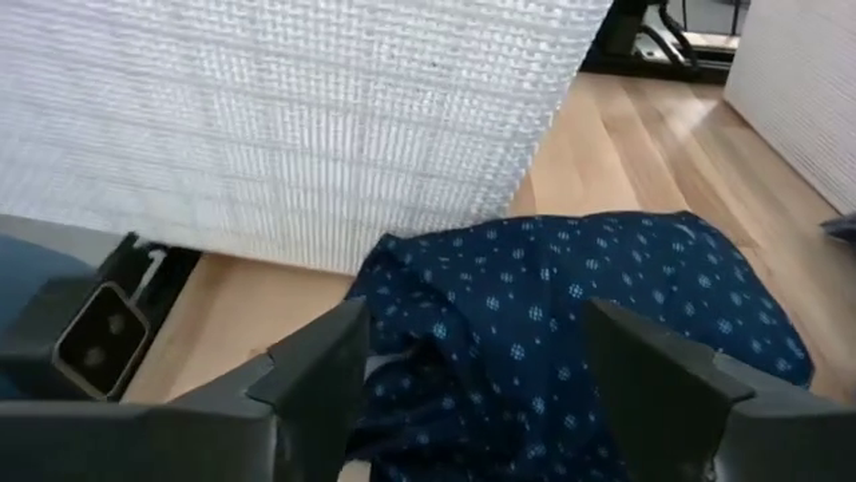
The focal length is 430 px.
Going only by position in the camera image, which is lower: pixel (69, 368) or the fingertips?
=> Pixel (69, 368)
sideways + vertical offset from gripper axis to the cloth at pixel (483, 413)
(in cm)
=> Right 0.7 cm / down 5.5 cm
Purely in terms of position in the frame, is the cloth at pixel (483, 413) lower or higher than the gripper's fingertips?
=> Lower
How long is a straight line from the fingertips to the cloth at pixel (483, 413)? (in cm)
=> Approximately 6.2 cm
